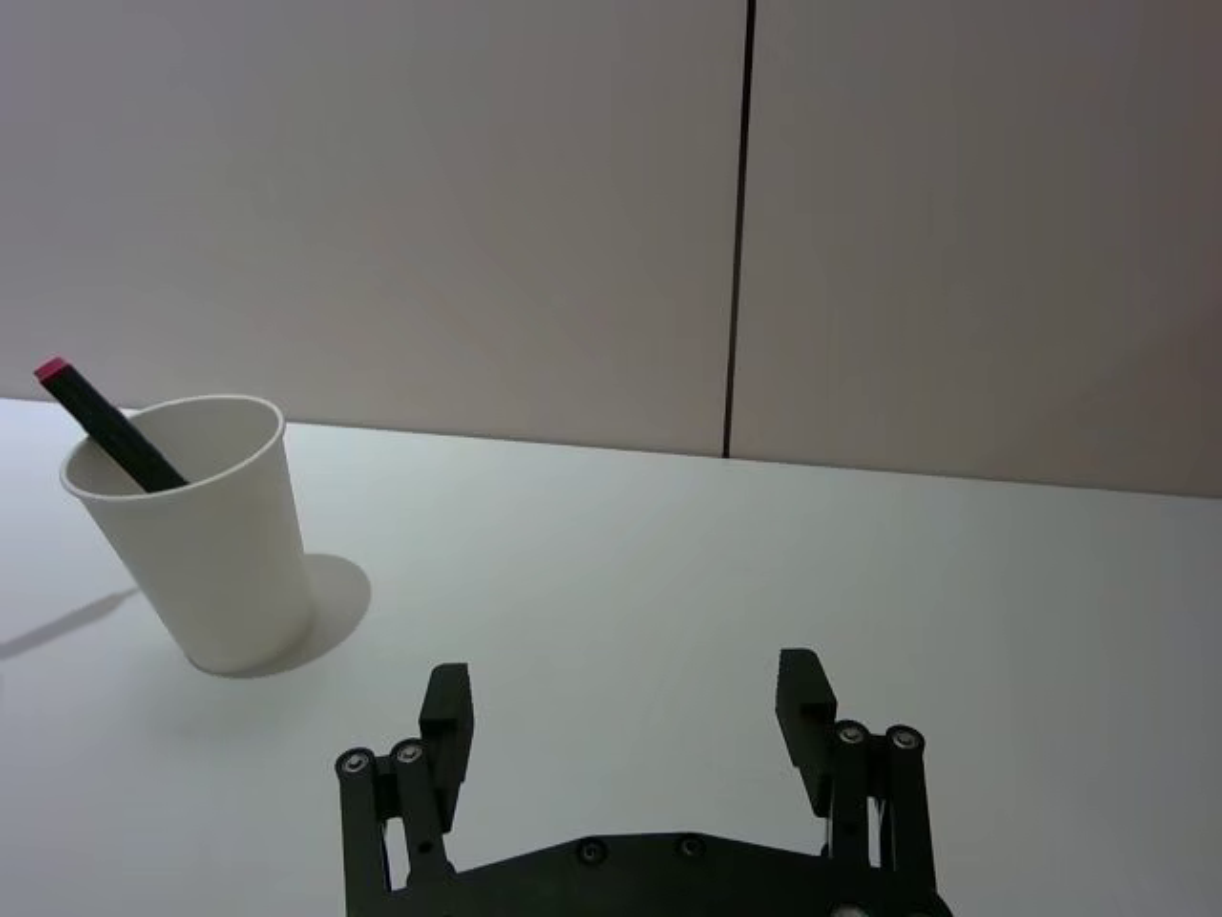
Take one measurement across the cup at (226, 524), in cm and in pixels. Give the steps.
Real size: about 12.9 cm
Edges: (145, 412), (304, 631)
Size in the image = sqrt((304 - 145)^2 + (631 - 412)^2) = 271 px
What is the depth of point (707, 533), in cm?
44.6
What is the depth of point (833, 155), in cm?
39.8
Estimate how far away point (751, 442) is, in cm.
50.6
